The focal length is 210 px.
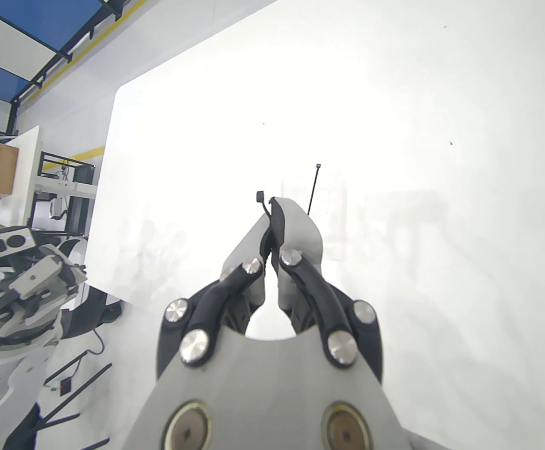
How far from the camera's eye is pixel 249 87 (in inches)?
13.02

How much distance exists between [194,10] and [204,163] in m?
1.91

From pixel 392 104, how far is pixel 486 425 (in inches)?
13.20

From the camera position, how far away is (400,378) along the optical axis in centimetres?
20.2

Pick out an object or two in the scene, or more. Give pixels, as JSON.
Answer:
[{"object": "black zip tie", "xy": [262, 199]}]

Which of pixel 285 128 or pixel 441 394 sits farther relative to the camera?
pixel 285 128

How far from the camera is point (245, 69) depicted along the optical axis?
33.6 centimetres

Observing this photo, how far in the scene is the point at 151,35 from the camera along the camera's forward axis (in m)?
1.65

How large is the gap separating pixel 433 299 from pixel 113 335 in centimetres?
242.8

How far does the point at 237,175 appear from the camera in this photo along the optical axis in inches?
12.90

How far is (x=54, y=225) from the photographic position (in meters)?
1.95

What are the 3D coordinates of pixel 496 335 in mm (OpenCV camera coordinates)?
(200, 107, 174)

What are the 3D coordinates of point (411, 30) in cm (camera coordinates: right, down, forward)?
(16.1, -22.3, 22.8)

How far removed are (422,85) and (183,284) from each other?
46.2cm

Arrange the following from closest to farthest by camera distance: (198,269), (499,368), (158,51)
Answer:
(499,368) < (198,269) < (158,51)

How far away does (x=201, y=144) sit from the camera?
0.37m

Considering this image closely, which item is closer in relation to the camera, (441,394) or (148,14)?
(441,394)

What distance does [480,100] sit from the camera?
196mm
